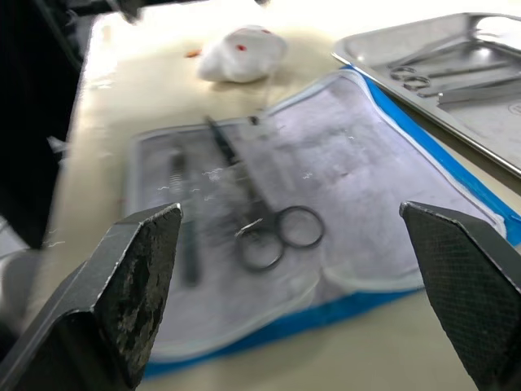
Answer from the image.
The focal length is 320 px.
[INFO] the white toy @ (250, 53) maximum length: 84 millimetres
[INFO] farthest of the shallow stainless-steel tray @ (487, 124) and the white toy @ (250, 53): the white toy
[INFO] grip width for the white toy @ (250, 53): 47 millimetres
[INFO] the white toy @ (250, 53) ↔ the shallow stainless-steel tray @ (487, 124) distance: 189 millimetres
